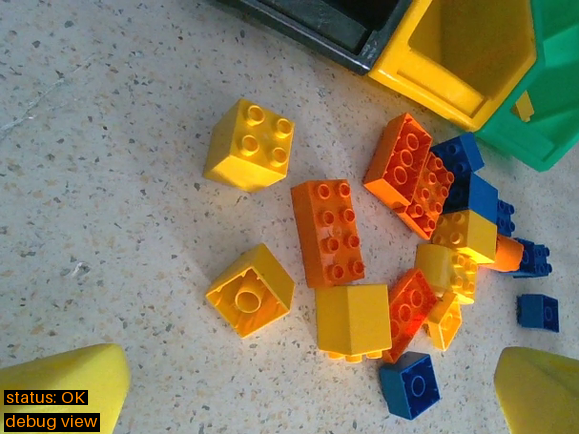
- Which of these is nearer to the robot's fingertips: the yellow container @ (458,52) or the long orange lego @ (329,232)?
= long orange lego
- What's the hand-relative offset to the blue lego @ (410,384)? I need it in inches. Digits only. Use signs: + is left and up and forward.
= (-2.5, -4.9, 3.9)
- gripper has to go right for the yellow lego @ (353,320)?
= yes
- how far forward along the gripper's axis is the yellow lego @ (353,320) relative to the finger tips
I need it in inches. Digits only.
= 3.7
